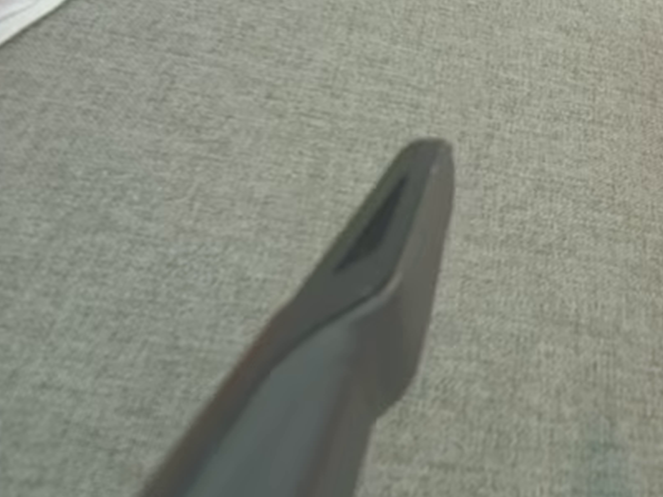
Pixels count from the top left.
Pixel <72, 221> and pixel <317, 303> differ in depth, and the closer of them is pixel <317, 303>.
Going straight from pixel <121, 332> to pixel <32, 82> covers 6.1cm.
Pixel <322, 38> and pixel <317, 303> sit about 12.3cm from each other.
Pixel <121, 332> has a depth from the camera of 15.3cm.
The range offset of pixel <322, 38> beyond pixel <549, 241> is 3.0cm.
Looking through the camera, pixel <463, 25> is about 19.9cm away.
